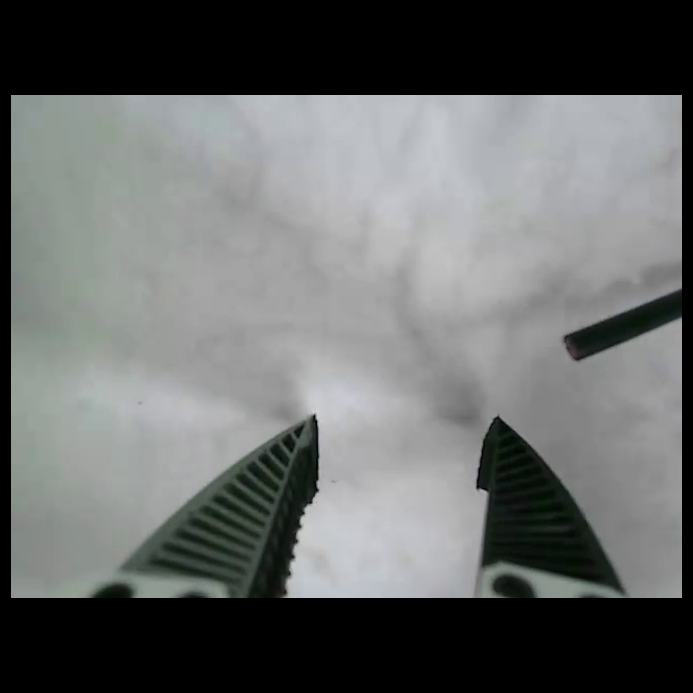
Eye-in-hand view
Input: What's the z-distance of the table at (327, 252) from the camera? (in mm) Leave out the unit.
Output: 97
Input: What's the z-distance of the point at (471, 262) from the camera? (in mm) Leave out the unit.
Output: 98
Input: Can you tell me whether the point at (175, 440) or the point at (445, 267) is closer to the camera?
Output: point at (445, 267)
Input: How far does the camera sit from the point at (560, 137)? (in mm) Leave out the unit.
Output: 85
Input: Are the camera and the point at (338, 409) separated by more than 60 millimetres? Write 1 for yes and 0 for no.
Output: 1
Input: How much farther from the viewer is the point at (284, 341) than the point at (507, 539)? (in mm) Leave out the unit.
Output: 27
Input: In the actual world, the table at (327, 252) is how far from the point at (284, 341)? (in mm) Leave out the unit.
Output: 24
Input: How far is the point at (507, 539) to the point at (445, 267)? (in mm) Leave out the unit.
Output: 53
